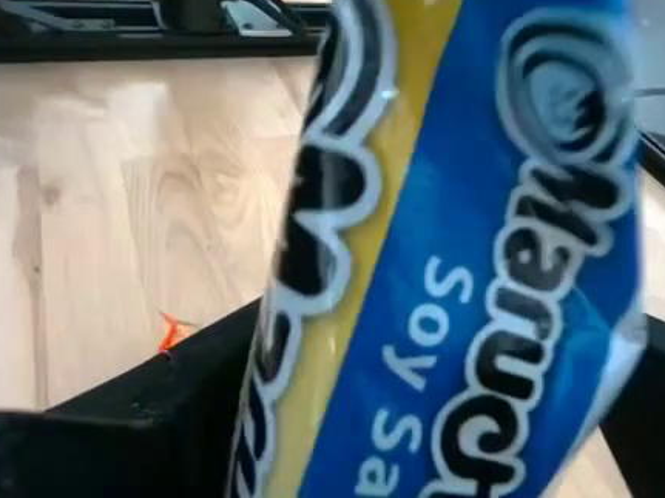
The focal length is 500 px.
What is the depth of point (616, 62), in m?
0.058
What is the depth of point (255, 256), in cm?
29.7
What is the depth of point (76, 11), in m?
0.413
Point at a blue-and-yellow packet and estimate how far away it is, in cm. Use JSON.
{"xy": [452, 336], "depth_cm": 6.0}
